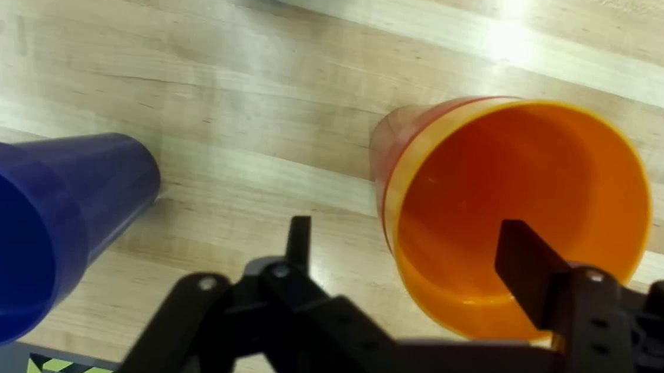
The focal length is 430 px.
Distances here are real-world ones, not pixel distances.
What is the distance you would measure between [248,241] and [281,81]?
12.5 cm

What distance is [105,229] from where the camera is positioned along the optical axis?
0.226 meters

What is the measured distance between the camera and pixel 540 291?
132 millimetres

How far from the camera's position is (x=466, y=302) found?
17.8cm

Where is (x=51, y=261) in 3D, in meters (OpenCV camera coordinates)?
(-0.159, 0.043, 0.245)

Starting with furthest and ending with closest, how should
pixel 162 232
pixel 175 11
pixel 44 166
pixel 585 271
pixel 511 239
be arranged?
pixel 162 232 → pixel 175 11 → pixel 44 166 → pixel 511 239 → pixel 585 271

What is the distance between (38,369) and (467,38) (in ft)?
5.698

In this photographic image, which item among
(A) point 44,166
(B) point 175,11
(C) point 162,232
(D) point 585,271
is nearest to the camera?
(D) point 585,271

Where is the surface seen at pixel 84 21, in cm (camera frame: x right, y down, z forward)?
(-16.9, -11.3, 29.7)

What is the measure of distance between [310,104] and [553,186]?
7.01 inches

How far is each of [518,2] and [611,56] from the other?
79 millimetres

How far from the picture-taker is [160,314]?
3.95 inches

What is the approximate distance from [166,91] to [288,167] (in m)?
0.101

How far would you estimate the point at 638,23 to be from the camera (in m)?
0.305

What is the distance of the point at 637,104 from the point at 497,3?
0.128 meters

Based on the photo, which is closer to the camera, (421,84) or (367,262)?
(421,84)

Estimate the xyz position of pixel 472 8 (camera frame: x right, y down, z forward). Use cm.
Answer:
(9.6, -12.2, 30.0)

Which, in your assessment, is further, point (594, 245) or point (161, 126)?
point (161, 126)

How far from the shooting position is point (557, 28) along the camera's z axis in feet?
0.997

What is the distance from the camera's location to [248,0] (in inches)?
11.67

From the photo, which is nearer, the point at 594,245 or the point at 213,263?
the point at 594,245

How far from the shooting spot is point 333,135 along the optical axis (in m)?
0.319

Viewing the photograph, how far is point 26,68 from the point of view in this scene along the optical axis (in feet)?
0.997
